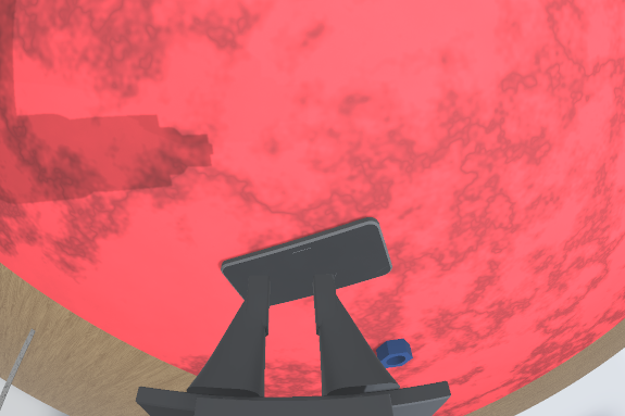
Input: In the direction the gripper is pointing, how far off is the nut?
Output: 10.0 cm
Input: Distance, please: fingertips to the phone.
Output: 14.8 cm
Input: Say whether the nut is left of the gripper.
Output: no
Input: How much further along its pointing direction must the tool tip go to reach the level of point [588, 183]?
Output: 11.5 cm
Input: Should the end effector go left or right so it's aligned with point [588, 183]?
Output: right
